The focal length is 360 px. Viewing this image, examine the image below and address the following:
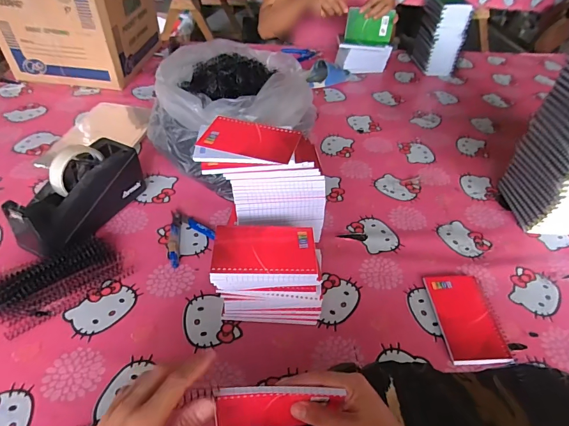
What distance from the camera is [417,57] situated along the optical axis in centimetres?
115.1

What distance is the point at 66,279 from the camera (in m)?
0.53

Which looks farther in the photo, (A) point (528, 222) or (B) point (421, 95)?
(B) point (421, 95)

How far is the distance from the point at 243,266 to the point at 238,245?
3.4 centimetres

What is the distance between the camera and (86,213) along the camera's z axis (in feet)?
1.89

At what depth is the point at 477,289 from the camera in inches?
21.50

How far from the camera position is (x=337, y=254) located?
590mm

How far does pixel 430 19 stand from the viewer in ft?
3.46

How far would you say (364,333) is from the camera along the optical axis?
494 millimetres

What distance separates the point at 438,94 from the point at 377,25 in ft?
0.89

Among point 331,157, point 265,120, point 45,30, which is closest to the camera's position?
point 265,120

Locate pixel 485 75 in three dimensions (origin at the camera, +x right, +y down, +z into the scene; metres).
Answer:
(0.647, -0.444, 1.152)

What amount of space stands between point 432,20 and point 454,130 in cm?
39.5

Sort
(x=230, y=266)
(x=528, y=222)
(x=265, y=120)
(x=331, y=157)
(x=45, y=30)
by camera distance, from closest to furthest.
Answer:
(x=230, y=266), (x=265, y=120), (x=528, y=222), (x=331, y=157), (x=45, y=30)

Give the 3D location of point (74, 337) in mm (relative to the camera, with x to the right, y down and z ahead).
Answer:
(-270, 161, 475)

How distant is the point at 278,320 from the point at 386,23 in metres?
0.94

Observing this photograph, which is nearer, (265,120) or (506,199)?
(265,120)

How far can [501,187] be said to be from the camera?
0.72 meters

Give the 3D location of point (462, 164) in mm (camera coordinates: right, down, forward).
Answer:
(391, -107, 787)

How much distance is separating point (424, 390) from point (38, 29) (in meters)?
1.09

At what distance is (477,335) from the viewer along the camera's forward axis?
0.49 metres

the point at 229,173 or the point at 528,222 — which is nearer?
the point at 229,173

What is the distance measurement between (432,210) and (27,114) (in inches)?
36.49
